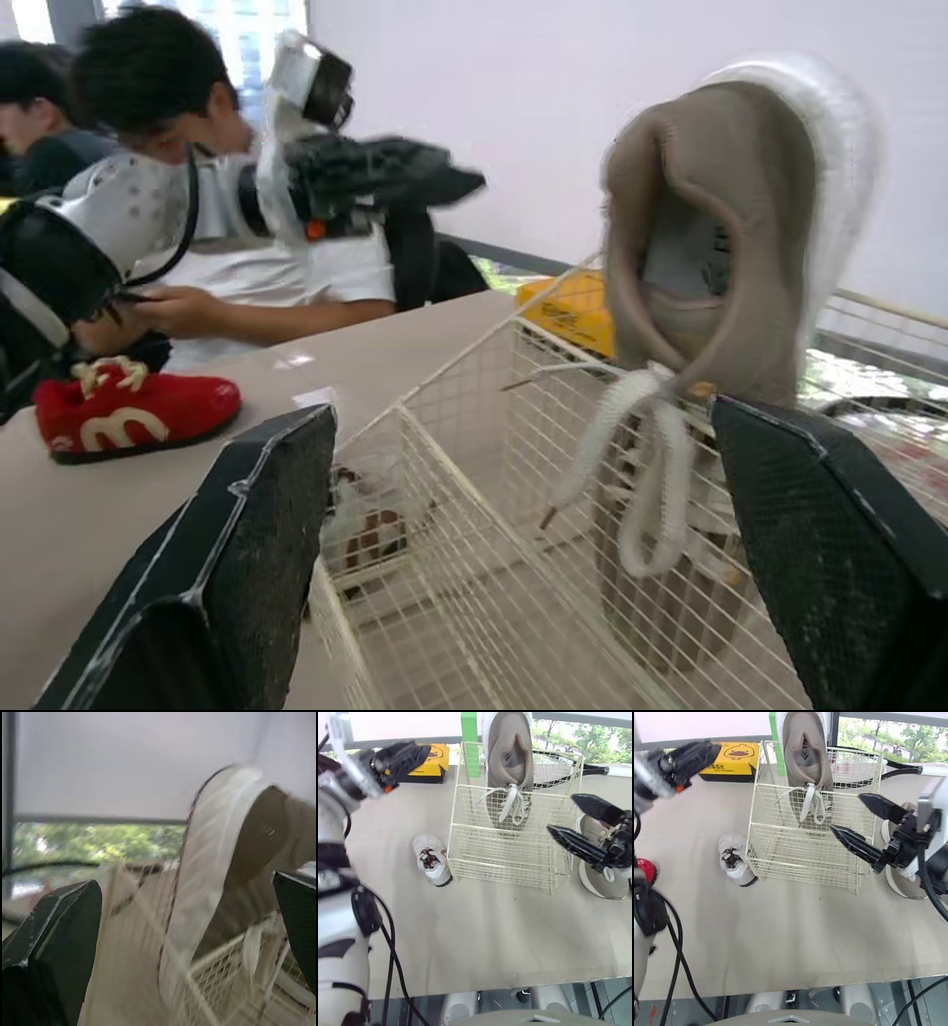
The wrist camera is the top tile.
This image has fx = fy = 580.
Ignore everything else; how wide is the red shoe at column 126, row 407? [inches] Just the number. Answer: 3.2
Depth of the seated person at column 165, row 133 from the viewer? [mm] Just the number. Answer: 896
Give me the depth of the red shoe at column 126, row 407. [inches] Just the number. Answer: 19.4
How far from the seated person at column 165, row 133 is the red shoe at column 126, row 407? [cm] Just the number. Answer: 59.1
